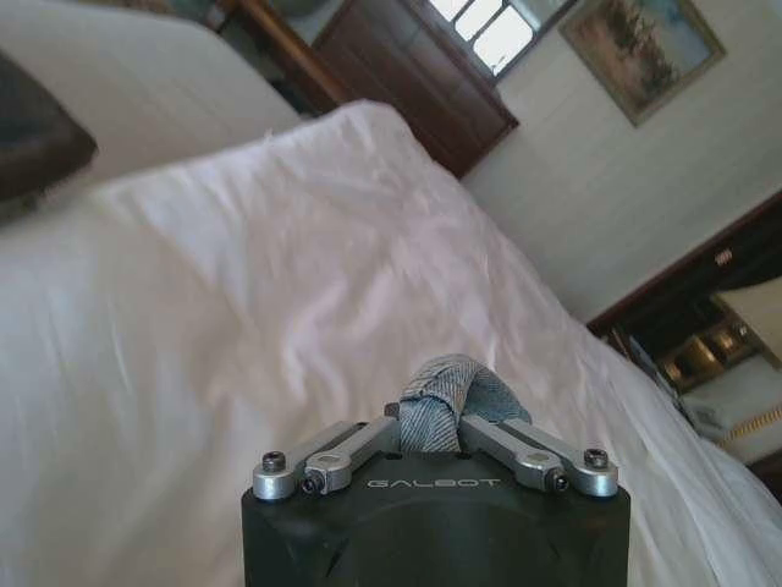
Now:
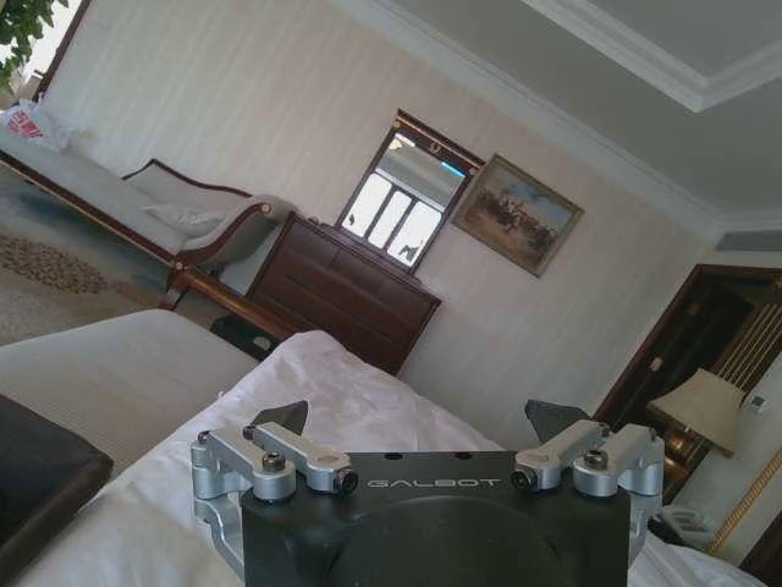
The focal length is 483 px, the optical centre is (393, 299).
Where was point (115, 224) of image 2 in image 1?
out of view
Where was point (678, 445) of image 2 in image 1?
[727, 343]
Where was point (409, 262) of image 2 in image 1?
[494, 69]
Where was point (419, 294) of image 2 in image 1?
[496, 108]
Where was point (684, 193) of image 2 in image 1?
out of view
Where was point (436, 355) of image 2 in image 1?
[491, 186]
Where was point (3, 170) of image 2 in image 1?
out of view
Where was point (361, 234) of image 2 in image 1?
[448, 18]
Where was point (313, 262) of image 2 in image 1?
[385, 37]
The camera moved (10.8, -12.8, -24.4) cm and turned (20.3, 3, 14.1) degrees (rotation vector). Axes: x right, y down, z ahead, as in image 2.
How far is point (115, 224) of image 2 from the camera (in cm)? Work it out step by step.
In image 1: out of view, so can't triangulate
Depth ~ 284.7 cm
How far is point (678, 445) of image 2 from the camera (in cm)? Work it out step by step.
In image 1: (727, 343)
Lens distortion: small
Without the rotation = (727, 343) rotated by (-20.3, -3, -14.1) degrees = (734, 435)
Disparity in x = 734 - 678 = 56 px
Pixels from centre = 734 - 393 = 341 px
Depth = (focal length * move right - pixels from centre * move ahead) / disparity = (483 * 10.8 - 341 * (-24.4)) / 56 = (5216.4 - (-8320.4)) / 56 = 13536.8 / 56 = 241.7 cm
